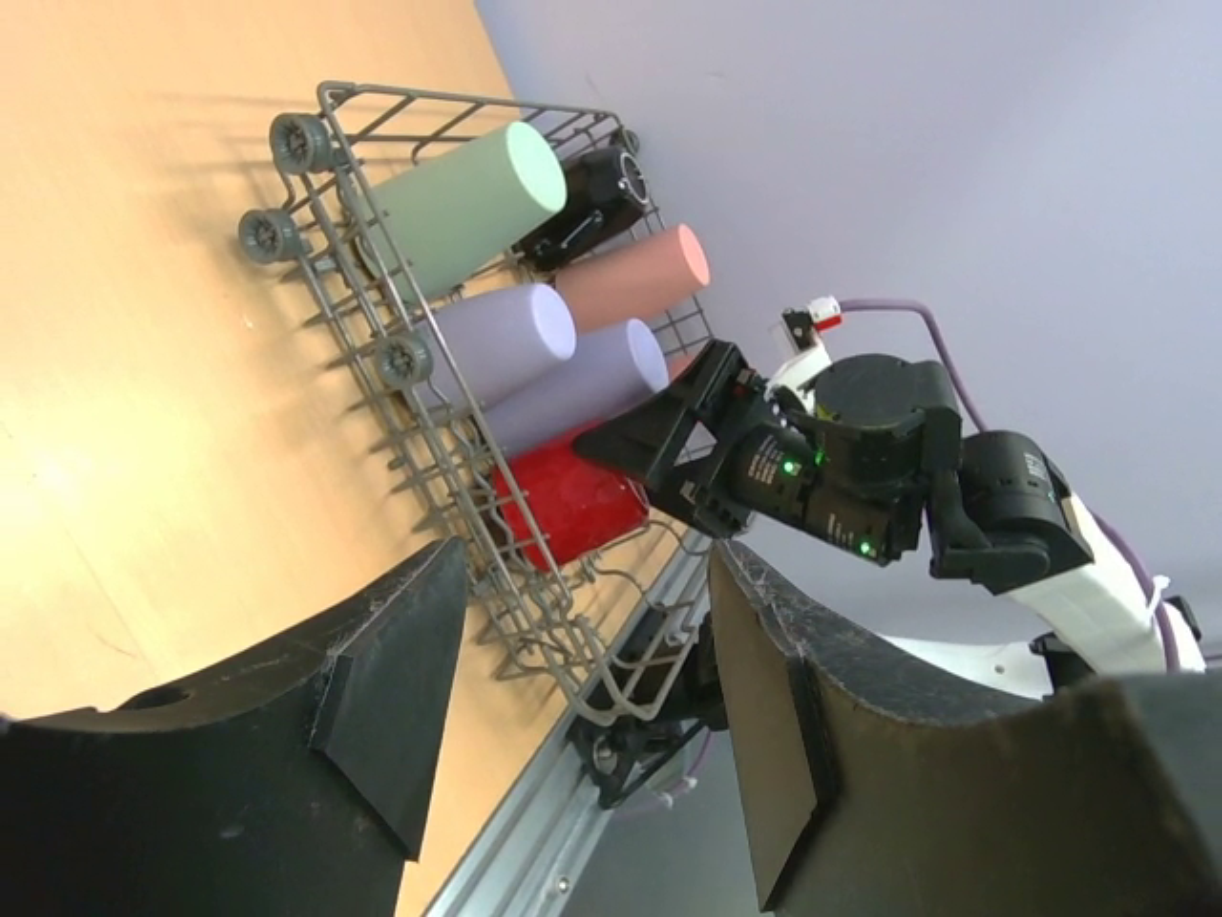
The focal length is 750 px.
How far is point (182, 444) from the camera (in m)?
0.366
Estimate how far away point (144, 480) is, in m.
0.345
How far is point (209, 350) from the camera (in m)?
0.393
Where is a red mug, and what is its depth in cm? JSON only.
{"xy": [583, 505], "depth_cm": 48.8}
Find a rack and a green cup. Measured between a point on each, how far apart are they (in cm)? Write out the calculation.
Rack: pixel (537, 629), depth: about 48.1 cm
Green cup: pixel (468, 201), depth: about 46.3 cm
Offset across the image: about 27.2 cm
Depth offset = 48.1 - 46.3 = 1.8 cm
Total distance = sqrt(offset across the image^2 + depth offset^2) = sqrt(27.2^2 + 1.8^2) = 27.3 cm
